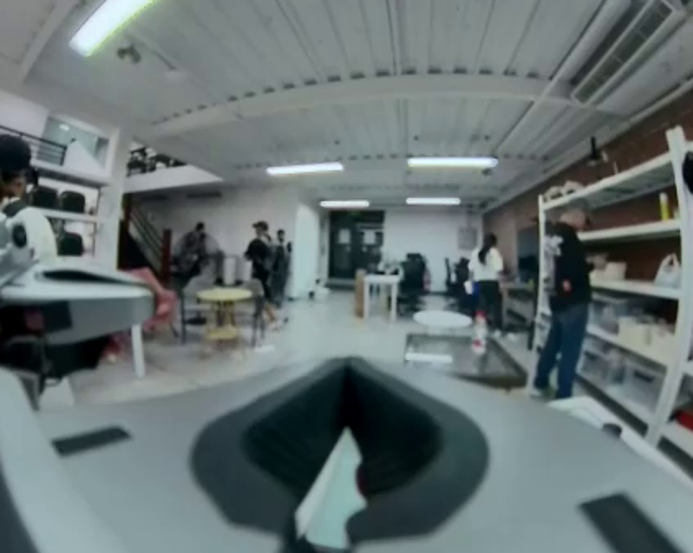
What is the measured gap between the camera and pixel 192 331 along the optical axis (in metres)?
3.253

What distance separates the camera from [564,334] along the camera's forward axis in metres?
1.506

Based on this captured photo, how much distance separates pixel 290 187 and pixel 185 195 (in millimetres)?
2922

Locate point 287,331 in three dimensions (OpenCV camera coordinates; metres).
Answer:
(-0.892, 0.847, 3.708)

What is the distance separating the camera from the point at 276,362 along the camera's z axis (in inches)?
104.40

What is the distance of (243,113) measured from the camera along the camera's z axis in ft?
7.346

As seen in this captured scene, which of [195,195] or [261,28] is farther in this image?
[195,195]

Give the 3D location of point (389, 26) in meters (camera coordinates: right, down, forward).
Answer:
(0.318, -1.838, 1.252)

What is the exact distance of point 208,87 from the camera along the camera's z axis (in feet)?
6.289

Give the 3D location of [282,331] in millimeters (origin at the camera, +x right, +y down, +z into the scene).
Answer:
(-967, 849, 3702)

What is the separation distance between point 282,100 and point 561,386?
3.626 meters

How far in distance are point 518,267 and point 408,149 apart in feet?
9.480

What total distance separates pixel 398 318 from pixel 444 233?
2517 mm

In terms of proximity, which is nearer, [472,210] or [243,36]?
[243,36]

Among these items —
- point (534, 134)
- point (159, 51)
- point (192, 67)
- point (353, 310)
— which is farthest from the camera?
point (353, 310)

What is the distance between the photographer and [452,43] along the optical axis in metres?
1.325

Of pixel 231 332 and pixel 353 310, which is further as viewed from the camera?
pixel 353 310

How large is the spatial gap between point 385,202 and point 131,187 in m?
6.485

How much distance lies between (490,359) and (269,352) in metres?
2.413

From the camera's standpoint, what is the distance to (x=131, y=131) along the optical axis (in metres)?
2.460

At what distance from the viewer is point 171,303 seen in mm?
2902

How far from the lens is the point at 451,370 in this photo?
117.5cm

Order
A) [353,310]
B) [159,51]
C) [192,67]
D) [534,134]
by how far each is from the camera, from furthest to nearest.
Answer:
1. [353,310]
2. [534,134]
3. [192,67]
4. [159,51]
